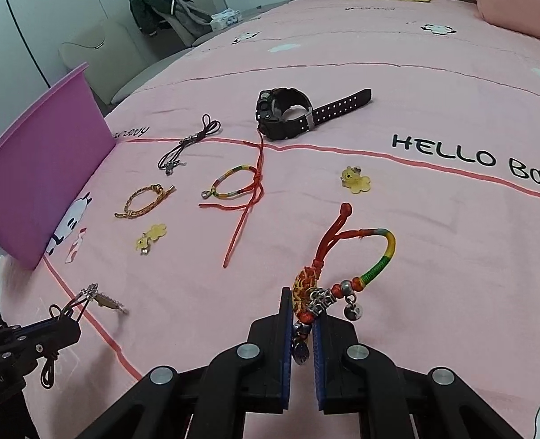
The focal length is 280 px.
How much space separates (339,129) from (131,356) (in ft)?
0.921

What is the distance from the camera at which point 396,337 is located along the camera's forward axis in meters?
0.127

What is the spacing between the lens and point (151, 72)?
1080 mm

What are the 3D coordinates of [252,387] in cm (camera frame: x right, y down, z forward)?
(-0.6, 4.4, 6.3)

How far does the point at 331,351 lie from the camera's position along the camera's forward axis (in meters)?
0.075

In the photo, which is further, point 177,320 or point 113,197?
point 113,197

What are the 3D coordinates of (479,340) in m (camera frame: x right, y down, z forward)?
(0.114, 0.066, 0.108)

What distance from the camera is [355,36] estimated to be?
1.655 ft

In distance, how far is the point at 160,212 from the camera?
0.870ft

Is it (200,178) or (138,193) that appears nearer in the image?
(200,178)

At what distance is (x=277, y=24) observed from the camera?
0.800 metres

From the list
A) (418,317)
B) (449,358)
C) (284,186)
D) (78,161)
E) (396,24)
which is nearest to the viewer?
(449,358)

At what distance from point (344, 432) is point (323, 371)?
0.073 meters

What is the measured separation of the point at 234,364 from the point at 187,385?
0.052ft

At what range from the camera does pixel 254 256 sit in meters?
0.193

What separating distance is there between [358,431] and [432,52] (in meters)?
0.549

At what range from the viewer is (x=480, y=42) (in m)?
0.385
